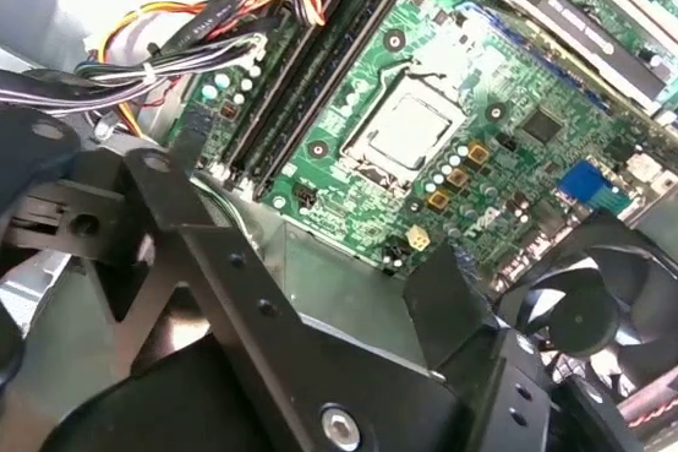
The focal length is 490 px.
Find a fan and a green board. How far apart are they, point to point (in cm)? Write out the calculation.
Fan: pixel (605, 293), depth ≈ 23.2 cm
Green board: pixel (482, 67), depth ≈ 26.6 cm
Difference in the image plane ≈ 12.8 cm
Depth difference = 26.6 - 23.2 = 3.4 cm
Straight-line distance = √(difference in the image plane² + depth difference²) = √(12.8² + 3.4²) = 13.2 cm
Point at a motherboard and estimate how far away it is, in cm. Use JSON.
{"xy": [482, 97], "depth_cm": 27.6}
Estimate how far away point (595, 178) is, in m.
0.285
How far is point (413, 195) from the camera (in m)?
0.310
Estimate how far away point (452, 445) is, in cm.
7.6
